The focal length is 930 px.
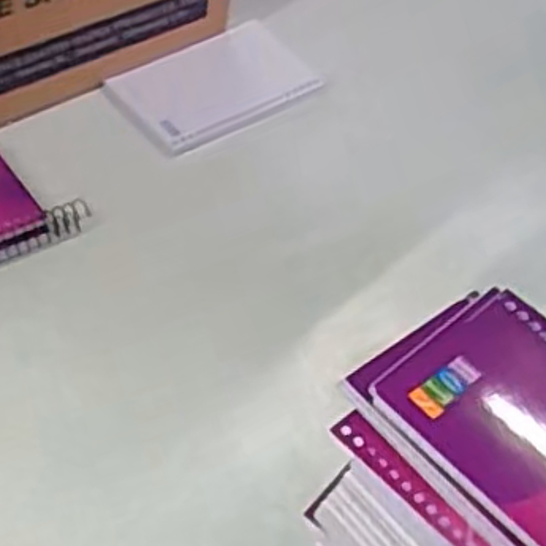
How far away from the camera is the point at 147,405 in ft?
1.54

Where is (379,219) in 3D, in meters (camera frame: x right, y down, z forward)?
(0.068, -0.035, 0.606)

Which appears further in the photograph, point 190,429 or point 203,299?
point 203,299

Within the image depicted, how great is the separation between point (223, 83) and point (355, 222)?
135 mm

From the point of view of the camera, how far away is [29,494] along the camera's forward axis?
0.43 m

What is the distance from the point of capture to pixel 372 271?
0.57m

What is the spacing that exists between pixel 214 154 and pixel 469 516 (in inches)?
12.88

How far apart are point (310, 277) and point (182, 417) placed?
0.411 feet

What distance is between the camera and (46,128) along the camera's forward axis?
59.5cm

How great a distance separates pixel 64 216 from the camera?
533 millimetres

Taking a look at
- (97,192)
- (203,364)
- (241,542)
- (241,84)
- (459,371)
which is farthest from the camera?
(241,84)

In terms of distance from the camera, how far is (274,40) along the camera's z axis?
67.5cm

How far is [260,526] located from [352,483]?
2.12 inches

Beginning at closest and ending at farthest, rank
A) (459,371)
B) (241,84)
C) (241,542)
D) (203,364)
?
1. (459,371)
2. (241,542)
3. (203,364)
4. (241,84)

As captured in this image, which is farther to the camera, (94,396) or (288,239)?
(288,239)

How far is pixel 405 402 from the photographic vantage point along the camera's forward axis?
0.35m

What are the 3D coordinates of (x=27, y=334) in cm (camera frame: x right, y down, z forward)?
(-13.0, 3.3, 48.5)

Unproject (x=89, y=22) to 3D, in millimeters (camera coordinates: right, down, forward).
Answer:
(-117, -158, 586)

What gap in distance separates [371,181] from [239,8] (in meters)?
0.18

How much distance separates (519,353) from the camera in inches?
14.54

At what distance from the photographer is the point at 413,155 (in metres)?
0.66

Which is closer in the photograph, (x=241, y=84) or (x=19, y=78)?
(x=19, y=78)

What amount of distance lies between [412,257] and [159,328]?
0.18 metres
